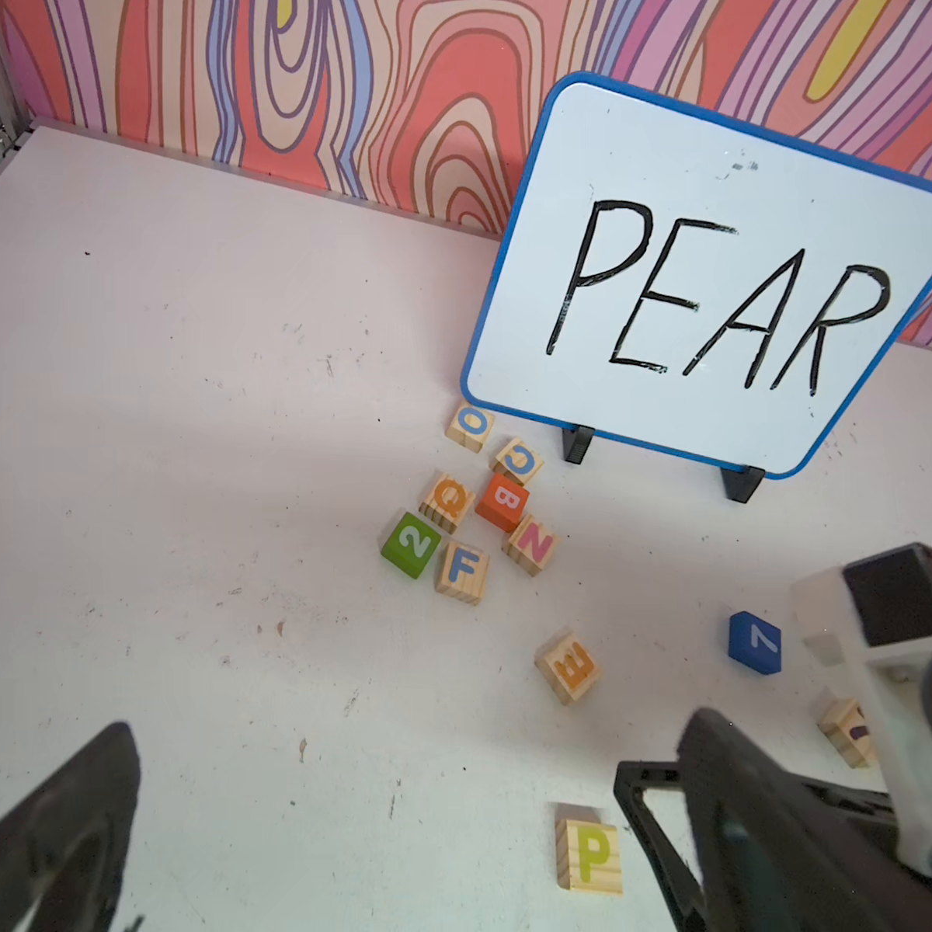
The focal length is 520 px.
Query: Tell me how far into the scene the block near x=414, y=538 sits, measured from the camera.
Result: Around 13.8 in.
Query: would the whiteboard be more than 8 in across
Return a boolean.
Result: True
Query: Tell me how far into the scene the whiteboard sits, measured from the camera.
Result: Around 14.3 in.
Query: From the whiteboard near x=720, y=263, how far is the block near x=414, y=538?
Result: Around 10.9 in.
